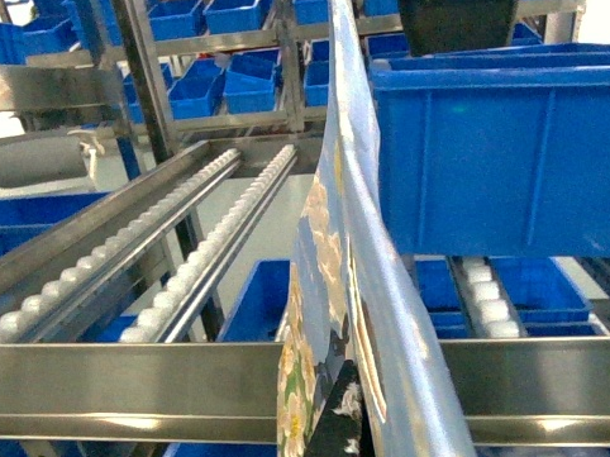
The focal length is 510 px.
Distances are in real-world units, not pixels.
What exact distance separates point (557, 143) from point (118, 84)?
940mm

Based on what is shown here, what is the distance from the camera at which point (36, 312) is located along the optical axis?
550mm

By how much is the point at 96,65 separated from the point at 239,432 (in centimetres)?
91.7

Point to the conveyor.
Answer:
(160, 265)

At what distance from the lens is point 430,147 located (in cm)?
47.0

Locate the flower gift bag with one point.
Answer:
[344, 265]

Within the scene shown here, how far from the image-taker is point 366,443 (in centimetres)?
8.0

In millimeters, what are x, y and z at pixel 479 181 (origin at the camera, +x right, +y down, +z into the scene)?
(163, -44, 477)

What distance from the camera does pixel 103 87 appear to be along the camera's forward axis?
108.1 centimetres

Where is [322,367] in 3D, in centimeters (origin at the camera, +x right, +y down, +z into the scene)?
(0.4, 3.5, 12.7)

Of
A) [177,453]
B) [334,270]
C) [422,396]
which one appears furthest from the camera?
[177,453]

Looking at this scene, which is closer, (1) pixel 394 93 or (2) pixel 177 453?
(1) pixel 394 93

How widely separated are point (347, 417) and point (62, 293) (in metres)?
0.593

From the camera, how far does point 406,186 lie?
487mm

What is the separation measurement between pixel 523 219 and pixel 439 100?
141mm

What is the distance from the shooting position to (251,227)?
32.21 inches

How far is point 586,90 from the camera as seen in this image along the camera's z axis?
434 mm

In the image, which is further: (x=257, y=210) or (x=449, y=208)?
(x=257, y=210)

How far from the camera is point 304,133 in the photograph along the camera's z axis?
4.127ft
